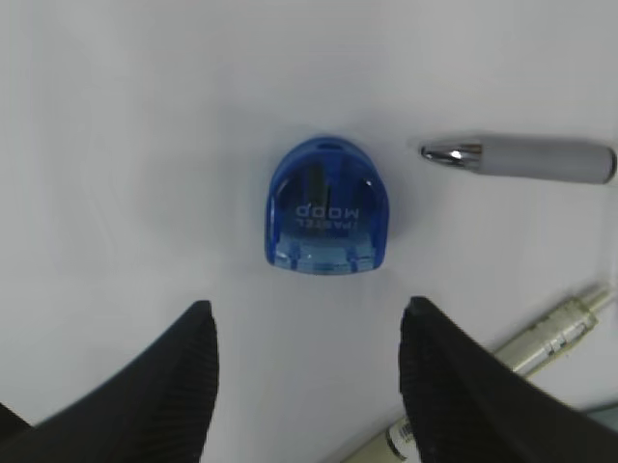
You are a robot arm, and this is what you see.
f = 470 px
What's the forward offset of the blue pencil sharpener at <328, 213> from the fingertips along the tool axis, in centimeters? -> 2.2 centimeters
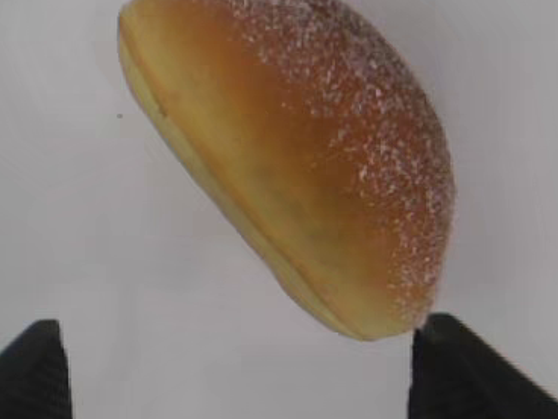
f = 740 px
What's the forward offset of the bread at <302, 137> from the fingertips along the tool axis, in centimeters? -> 6.1 centimeters
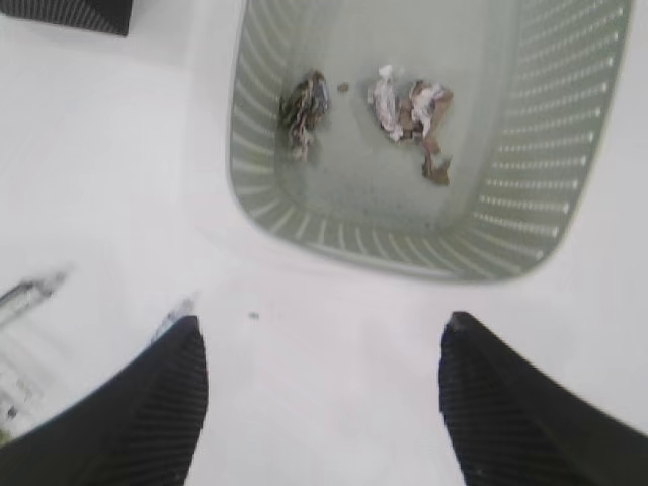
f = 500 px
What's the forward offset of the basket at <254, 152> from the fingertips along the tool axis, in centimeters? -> 13.9 centimeters
